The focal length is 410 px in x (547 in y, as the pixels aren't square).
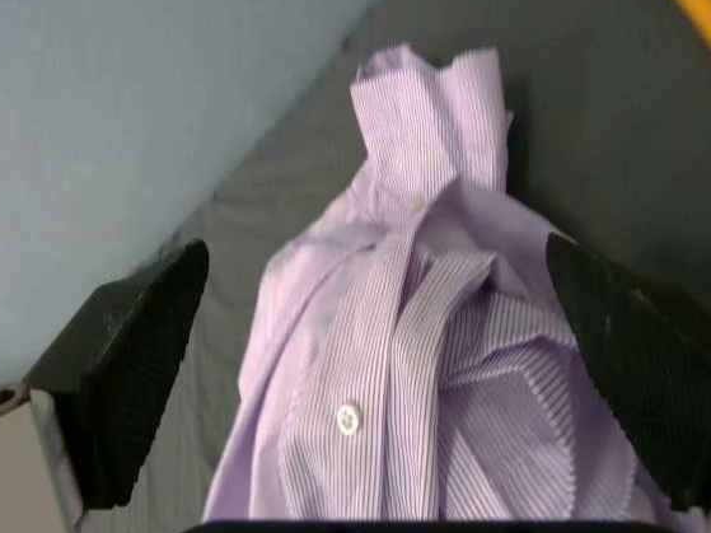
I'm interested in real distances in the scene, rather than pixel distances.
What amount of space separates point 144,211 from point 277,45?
31.2 cm

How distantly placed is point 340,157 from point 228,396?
0.221 meters

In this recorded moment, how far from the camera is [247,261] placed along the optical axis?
1.636ft

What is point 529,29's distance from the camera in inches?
11.37

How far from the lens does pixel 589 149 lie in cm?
24.0

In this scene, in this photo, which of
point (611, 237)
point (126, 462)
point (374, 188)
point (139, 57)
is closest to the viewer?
point (126, 462)

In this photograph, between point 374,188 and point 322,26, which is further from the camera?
point 322,26

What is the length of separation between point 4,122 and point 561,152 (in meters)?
0.590

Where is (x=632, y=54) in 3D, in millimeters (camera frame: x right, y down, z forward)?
(158, -91, 236)

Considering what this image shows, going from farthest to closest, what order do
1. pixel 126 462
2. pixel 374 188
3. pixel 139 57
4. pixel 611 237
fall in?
pixel 139 57
pixel 374 188
pixel 611 237
pixel 126 462

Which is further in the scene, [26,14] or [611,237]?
[26,14]

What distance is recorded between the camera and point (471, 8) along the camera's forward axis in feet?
1.104

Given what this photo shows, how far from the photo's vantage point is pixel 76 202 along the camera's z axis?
1.924 feet

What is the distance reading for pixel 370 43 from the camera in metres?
0.439

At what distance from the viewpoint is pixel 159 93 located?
1.583 ft

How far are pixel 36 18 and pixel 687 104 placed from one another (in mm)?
530

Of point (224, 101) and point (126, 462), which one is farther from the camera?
point (224, 101)

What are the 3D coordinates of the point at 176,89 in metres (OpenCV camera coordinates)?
(-0.215, -0.159, 0.483)

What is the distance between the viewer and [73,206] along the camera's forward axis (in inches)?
23.25

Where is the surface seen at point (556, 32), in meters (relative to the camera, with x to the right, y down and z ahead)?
(0.133, -0.117, 0.274)

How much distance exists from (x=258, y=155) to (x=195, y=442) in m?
0.284

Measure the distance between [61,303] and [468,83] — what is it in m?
0.822

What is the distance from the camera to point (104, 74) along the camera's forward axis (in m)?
0.449
